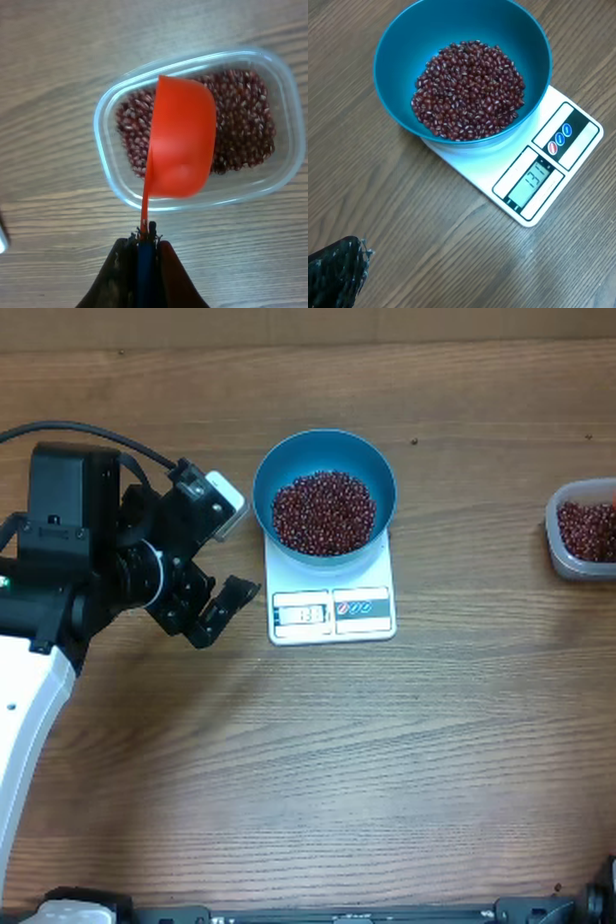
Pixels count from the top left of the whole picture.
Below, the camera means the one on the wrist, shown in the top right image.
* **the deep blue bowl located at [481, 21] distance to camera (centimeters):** 31.0
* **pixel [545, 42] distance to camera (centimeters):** 25.8
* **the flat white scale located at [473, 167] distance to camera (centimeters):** 31.1
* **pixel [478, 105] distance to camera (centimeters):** 29.8
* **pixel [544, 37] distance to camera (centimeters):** 25.9
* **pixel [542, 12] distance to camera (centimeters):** 38.8
